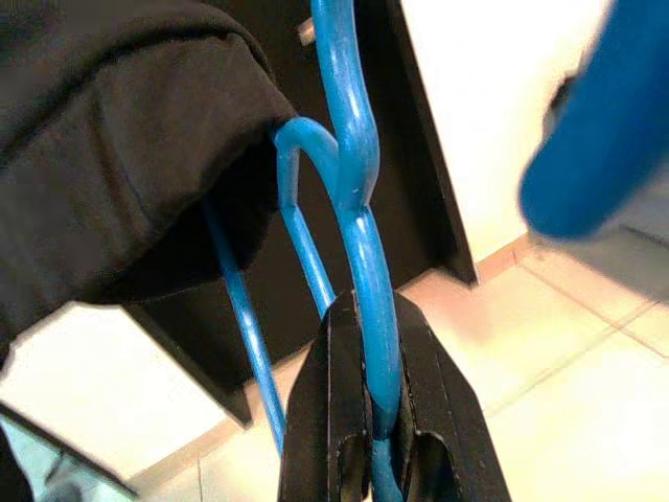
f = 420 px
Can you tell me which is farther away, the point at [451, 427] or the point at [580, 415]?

point at [580, 415]

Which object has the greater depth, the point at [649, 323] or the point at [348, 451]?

point at [649, 323]

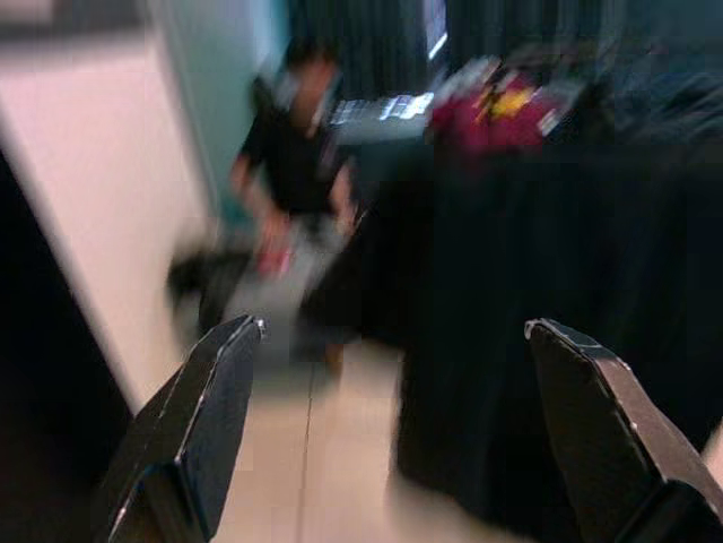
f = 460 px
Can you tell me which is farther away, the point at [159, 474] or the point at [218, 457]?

point at [218, 457]

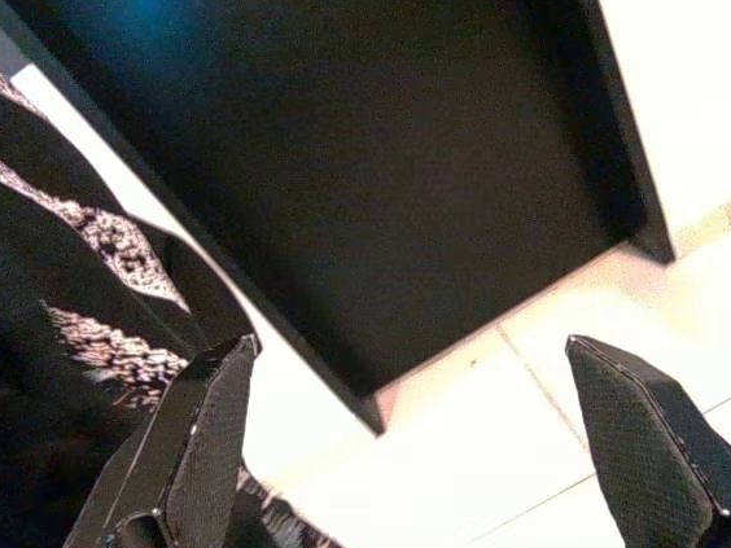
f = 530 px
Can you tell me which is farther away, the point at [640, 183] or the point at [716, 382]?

point at [640, 183]

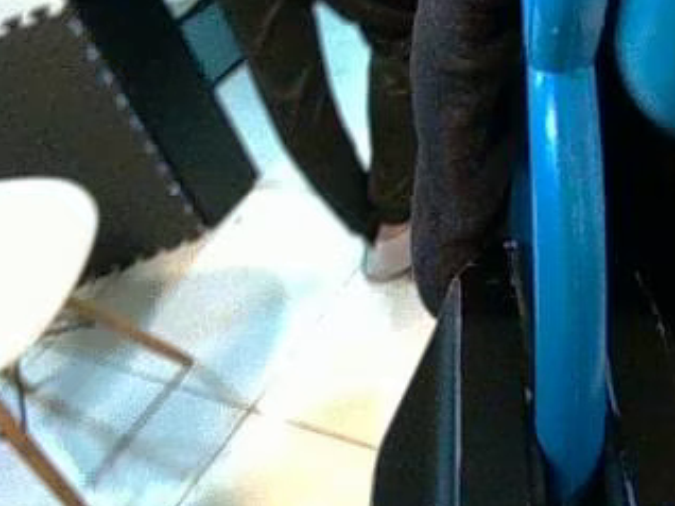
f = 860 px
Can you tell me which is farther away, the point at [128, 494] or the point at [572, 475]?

point at [128, 494]

